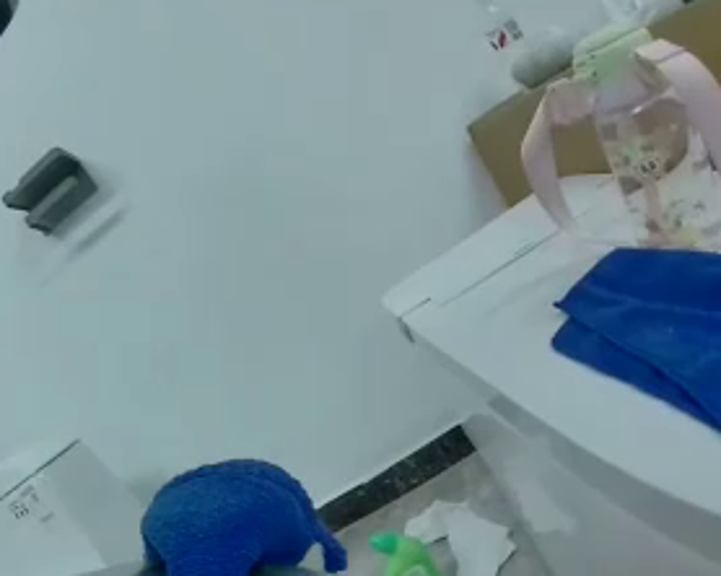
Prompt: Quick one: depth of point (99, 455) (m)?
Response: 0.753 meters.

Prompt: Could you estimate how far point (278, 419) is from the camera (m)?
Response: 0.859 meters.

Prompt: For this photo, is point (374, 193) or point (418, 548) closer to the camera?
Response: Point (418, 548).

